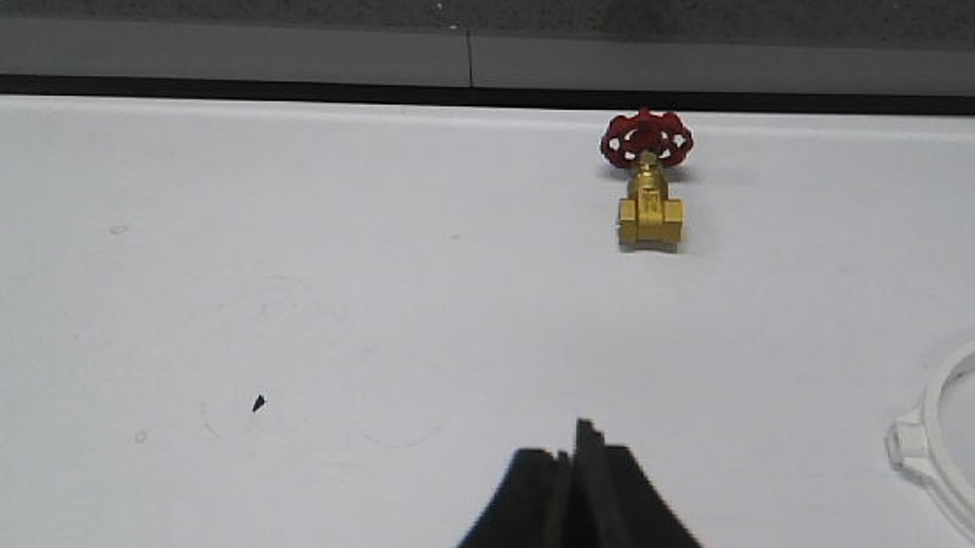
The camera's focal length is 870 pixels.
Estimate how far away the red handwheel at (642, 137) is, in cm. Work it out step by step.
Physical size ≈ 4.9 cm
Edges: (603, 139), (689, 136)
Size in pixels = √((689 − 603)² + (139 − 136)²) = 86 px
Depth = focal length × physical size / size in pixels = 870 × 4.9 / 86 = 49.6 cm
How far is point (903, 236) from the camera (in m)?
0.485
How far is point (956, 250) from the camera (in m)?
0.479
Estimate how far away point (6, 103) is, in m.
0.543
